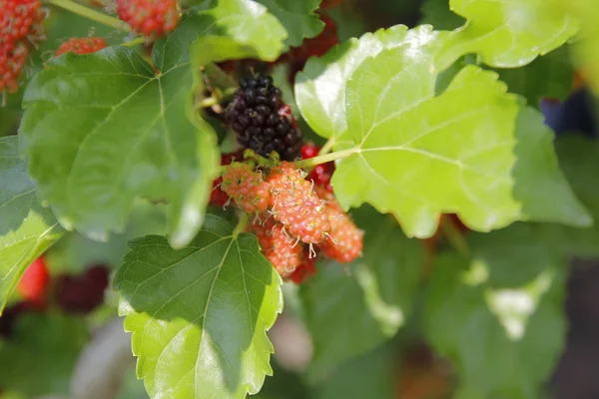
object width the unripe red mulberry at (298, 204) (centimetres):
1.1
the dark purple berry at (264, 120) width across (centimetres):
1.5
